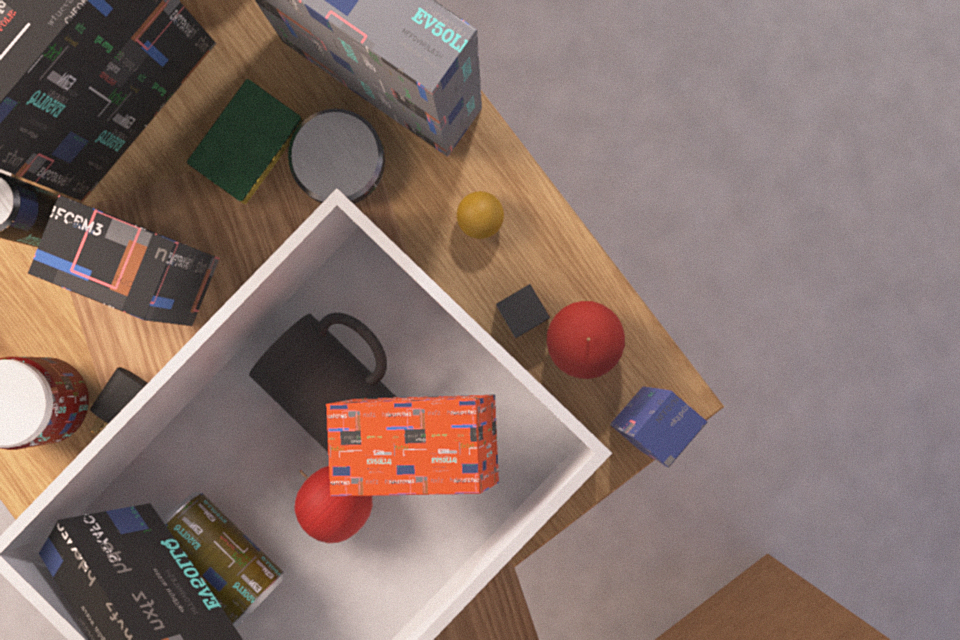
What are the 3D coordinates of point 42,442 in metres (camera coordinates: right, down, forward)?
(-0.376, 0.105, 1.158)

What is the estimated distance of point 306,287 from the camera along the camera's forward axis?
1.228 m

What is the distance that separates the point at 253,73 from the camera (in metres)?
1.239

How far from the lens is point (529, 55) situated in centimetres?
205.7

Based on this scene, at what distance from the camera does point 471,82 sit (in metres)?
1.076

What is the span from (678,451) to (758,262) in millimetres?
1076

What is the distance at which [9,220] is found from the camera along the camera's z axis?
110.4 cm

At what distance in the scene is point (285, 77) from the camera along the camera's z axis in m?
1.238

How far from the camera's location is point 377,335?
1.226 metres

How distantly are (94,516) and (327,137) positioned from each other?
15.06 inches

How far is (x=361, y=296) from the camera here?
48.32 inches

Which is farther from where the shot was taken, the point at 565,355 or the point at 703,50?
the point at 703,50

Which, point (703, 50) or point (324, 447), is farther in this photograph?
point (703, 50)

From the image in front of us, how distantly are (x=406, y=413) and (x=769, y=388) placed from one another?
1.095 metres

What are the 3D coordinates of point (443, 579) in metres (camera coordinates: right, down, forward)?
(-0.033, 0.234, 1.218)

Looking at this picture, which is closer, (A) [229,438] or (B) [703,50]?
(A) [229,438]

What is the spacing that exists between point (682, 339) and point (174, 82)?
1.037 meters
